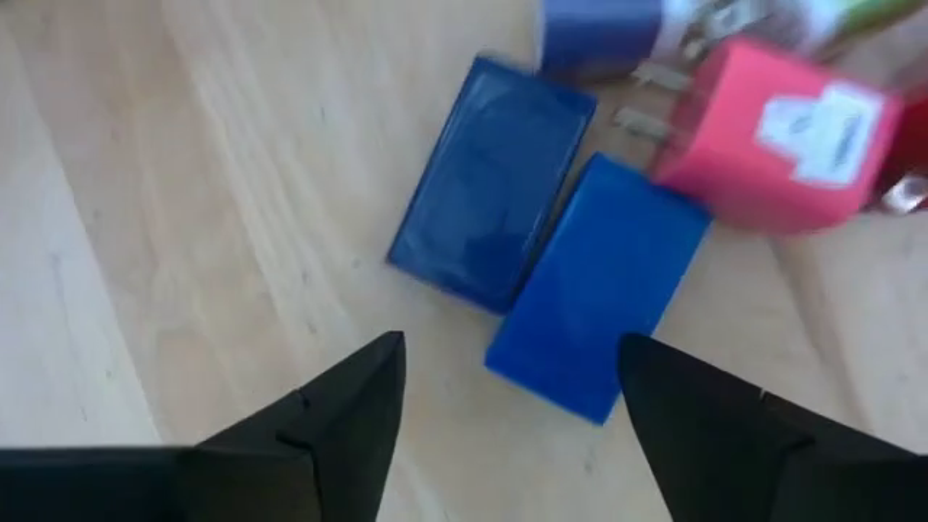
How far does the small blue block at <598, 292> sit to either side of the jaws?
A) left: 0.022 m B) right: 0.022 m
B
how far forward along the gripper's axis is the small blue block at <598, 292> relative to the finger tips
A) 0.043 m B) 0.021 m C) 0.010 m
C
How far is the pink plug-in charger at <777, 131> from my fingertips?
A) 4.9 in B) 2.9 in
B
